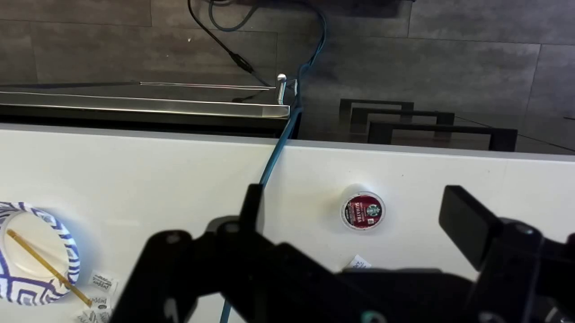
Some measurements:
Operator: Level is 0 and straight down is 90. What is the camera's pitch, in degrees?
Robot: approximately 75 deg
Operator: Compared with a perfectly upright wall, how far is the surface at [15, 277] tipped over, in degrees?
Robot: approximately 62 deg
